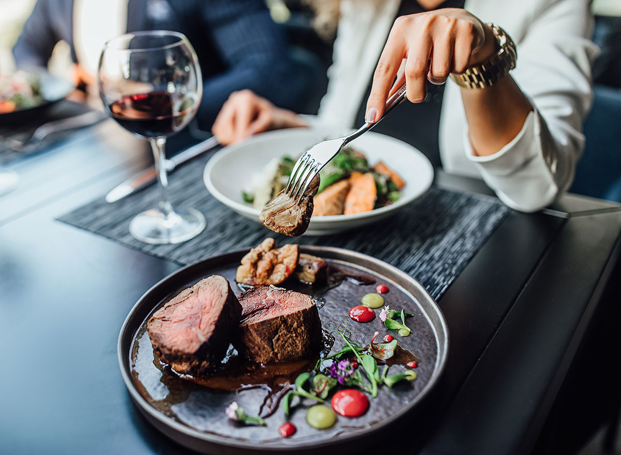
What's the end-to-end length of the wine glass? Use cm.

about 21.0 cm

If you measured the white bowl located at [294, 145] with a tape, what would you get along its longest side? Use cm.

about 26.1 cm

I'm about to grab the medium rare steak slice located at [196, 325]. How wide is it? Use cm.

about 7.2 cm

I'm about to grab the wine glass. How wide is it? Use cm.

about 8.2 cm

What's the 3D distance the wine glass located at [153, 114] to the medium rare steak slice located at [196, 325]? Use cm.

about 25.9 cm

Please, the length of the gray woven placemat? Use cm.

about 43.9 cm

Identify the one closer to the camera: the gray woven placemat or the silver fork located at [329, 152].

the silver fork

